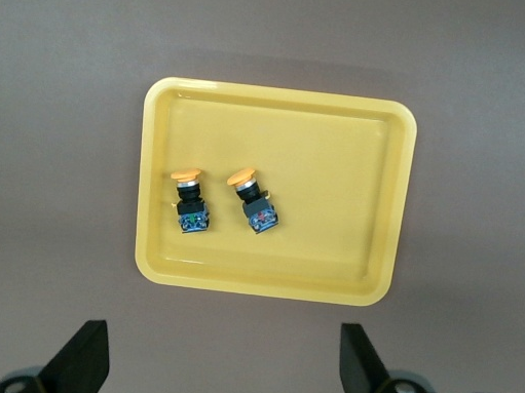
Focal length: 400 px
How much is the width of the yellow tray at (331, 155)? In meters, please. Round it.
0.33 m
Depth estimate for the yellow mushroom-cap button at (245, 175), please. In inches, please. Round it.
19 in
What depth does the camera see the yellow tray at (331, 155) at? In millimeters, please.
515 mm
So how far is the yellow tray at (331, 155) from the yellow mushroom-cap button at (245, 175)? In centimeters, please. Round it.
12 cm
